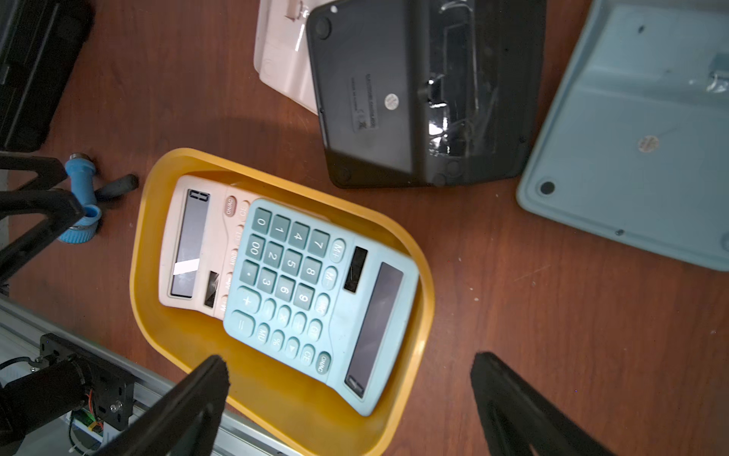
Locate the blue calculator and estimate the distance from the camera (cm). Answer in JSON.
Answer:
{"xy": [308, 285], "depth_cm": 19.5}

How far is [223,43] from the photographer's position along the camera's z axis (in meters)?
0.261

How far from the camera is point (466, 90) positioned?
0.151 meters

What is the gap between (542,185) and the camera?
16.9 centimetres

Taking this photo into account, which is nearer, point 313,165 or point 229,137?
point 313,165

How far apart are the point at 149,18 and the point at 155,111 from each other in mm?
99

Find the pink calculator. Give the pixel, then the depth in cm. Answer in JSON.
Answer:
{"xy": [197, 236], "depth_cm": 22.9}

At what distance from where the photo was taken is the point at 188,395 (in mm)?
71

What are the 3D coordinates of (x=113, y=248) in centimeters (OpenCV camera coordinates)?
(-30.4, 3.0, 32.6)

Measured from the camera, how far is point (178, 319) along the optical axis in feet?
0.774

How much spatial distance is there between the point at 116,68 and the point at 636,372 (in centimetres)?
56.5

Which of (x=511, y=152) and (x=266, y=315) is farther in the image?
(x=266, y=315)

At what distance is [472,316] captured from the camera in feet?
0.643

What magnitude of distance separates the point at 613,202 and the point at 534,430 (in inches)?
6.15

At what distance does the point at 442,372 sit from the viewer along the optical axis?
8.04 inches

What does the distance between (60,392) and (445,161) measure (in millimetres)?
513

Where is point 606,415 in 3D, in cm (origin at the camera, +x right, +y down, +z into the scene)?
(17.4, 12.2, 17.4)

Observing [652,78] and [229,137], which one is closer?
[652,78]

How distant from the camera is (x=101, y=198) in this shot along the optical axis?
319 mm
